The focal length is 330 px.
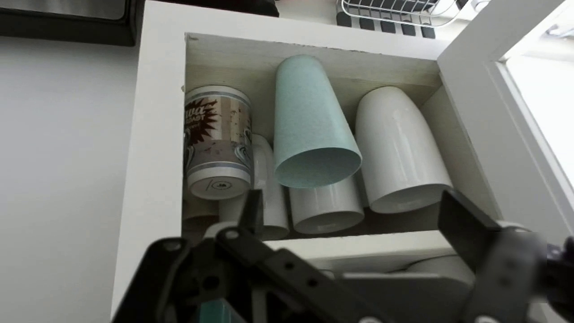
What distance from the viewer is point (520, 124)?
293mm

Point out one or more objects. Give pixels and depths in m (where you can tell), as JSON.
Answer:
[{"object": "glass cabinet door", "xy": [497, 85]}, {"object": "bottom shelf", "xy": [251, 54], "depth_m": 0.353}, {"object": "printed mug", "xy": [219, 139], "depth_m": 0.363}, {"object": "pale blue cup", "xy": [310, 107], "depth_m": 0.318}]

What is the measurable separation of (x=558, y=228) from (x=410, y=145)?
0.156 meters

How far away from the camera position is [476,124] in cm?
33.6

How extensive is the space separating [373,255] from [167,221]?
0.586 feet

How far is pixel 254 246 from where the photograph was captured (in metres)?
0.108

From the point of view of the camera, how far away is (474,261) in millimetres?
131

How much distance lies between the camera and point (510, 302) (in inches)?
3.01

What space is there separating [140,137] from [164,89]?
5.1 centimetres

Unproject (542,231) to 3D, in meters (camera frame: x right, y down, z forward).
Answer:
(0.203, 0.054, 0.265)

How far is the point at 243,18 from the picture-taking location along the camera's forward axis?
34.7 cm

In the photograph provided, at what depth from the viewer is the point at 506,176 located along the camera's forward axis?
300 millimetres

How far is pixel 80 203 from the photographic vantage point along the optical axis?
21.24 inches

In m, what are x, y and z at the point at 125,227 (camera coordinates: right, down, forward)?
(-0.112, 0.043, 0.224)

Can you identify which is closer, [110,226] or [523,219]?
[523,219]

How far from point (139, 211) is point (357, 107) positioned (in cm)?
33.1

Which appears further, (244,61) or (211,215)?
(211,215)
